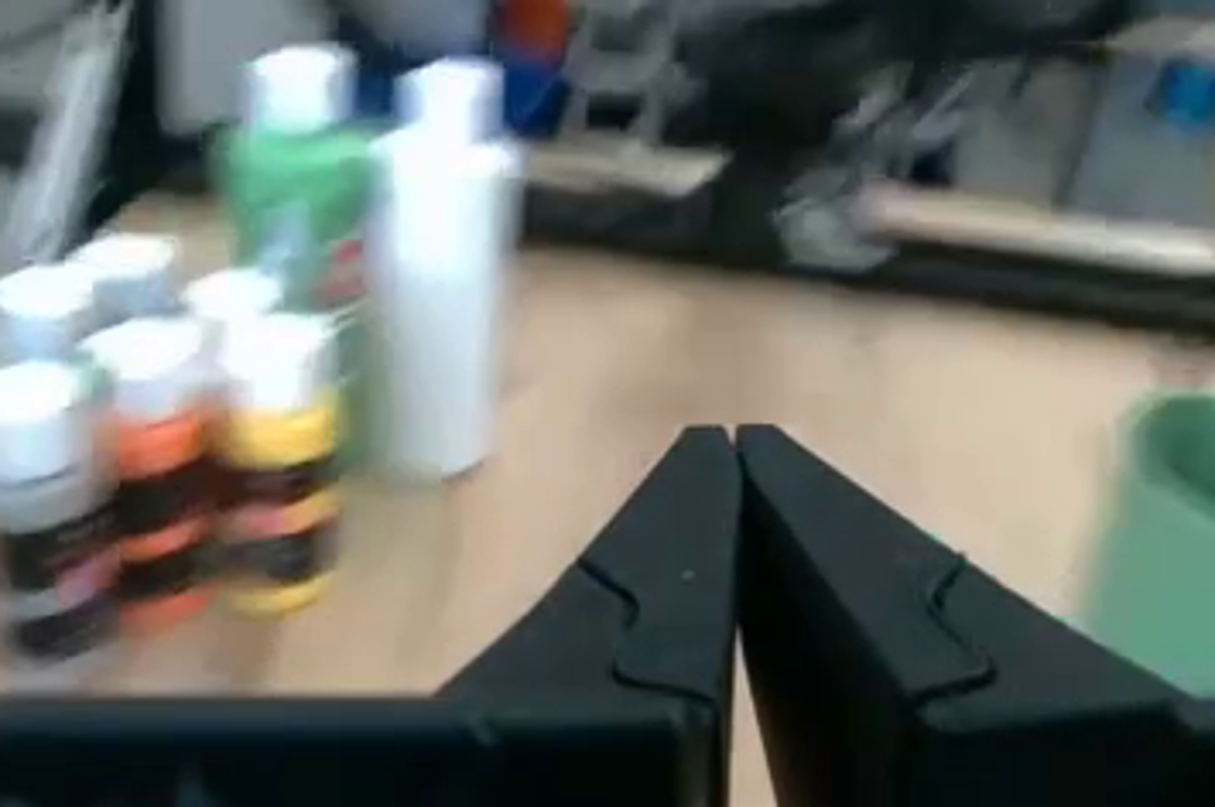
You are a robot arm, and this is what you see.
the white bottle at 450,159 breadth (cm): 4.9
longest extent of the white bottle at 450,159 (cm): 16.8
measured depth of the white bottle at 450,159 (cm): 39.2
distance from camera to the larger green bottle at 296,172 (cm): 37.9
